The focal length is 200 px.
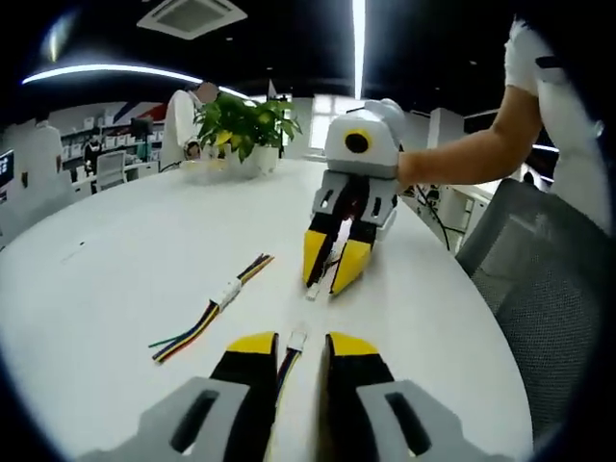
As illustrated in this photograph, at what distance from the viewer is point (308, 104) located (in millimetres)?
4883

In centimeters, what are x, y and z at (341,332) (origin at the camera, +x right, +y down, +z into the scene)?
(2.7, 7.0, 14.0)

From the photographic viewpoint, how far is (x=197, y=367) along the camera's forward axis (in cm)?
9.7

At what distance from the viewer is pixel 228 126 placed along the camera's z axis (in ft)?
1.73

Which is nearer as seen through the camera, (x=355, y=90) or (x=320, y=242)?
(x=320, y=242)

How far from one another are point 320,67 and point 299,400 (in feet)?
16.33

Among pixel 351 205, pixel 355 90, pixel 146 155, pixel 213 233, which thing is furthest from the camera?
pixel 355 90

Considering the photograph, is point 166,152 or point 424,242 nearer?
point 424,242

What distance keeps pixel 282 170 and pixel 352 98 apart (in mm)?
5399

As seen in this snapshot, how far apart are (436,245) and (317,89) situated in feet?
19.49

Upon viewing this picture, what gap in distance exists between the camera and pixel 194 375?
91mm

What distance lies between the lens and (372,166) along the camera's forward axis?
0.19 metres

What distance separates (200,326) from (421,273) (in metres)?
0.24

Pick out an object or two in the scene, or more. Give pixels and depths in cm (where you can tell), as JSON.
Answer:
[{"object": "white table", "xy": [125, 241]}, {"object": "potted plant", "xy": [245, 125], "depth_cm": 54.8}, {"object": "small white plug", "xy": [313, 290], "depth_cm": 18.3}]

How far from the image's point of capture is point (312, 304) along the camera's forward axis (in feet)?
0.54

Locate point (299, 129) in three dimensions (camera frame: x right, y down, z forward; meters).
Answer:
(-0.021, -0.414, 0.685)

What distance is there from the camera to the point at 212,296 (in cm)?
15.9

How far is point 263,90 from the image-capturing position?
4.64 m
